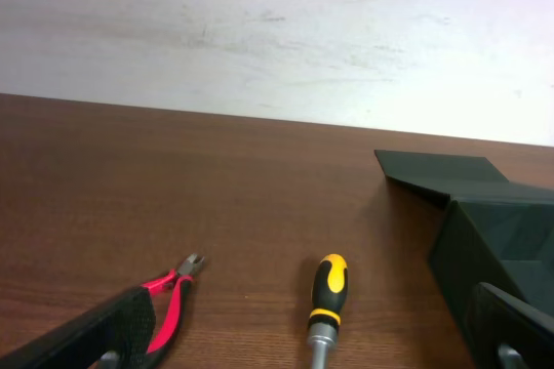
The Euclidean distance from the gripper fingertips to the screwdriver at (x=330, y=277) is 19.2 cm.
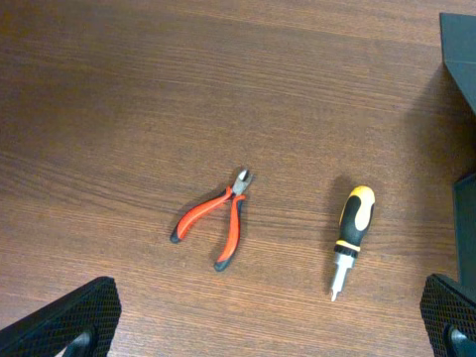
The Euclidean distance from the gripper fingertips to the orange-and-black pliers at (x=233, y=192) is 25.8 cm.
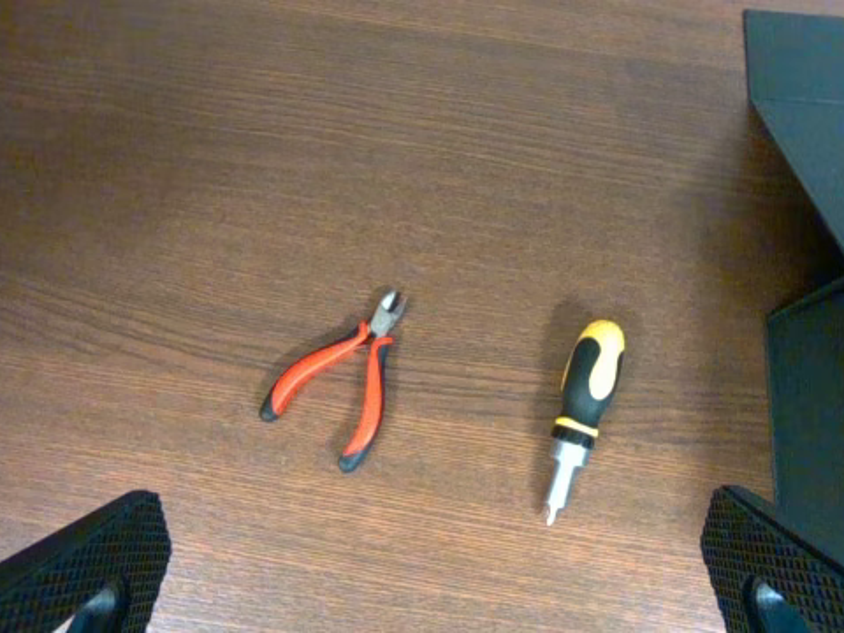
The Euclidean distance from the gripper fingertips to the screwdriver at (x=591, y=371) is 24.2 cm.
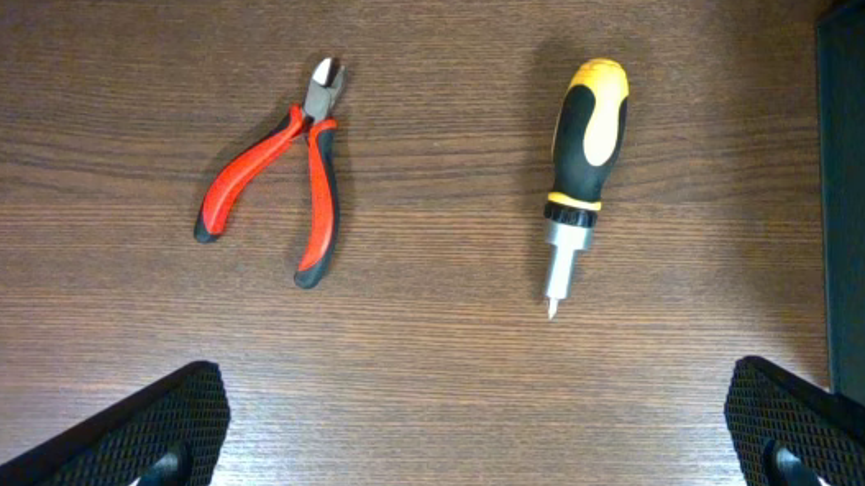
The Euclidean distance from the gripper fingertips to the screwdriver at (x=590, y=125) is 15.7 cm.
